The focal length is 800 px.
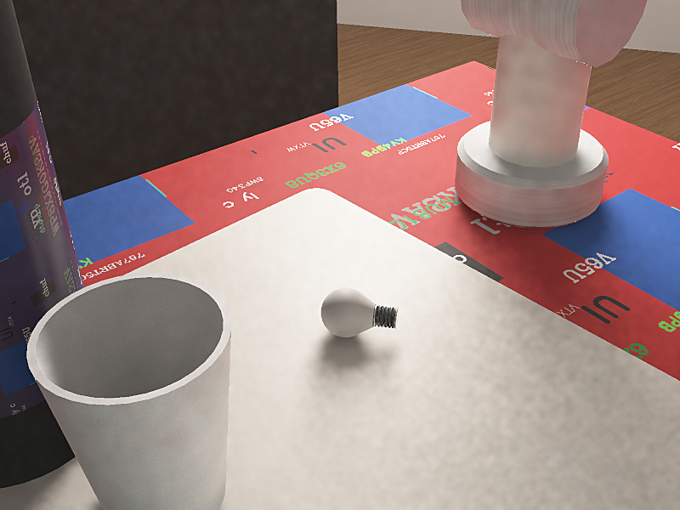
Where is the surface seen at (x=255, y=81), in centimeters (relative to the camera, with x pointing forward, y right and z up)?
(87.1, -9.2, 18.9)

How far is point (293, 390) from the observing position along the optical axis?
0.391 metres

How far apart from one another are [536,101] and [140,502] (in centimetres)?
31.8

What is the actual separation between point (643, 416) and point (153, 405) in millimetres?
232

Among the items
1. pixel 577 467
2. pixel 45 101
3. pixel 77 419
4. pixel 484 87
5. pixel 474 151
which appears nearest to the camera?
pixel 77 419

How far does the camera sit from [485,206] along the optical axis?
50.8 cm

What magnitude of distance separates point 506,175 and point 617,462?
0.199 m

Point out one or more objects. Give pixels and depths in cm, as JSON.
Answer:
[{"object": "bulb", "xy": [354, 313], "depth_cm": 40.7}, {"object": "cup", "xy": [133, 358], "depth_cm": 33.4}]

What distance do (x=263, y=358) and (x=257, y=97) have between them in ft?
1.728

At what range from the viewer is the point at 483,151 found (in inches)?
20.38

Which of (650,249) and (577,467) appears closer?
(577,467)

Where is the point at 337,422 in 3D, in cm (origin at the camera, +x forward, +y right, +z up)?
(37.3, -0.1, -7.8)

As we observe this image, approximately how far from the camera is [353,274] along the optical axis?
46.9 cm

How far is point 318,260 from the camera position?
0.481 m

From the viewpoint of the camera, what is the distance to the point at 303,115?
0.934 metres

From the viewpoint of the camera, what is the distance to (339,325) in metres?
0.408

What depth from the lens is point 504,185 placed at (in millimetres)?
492
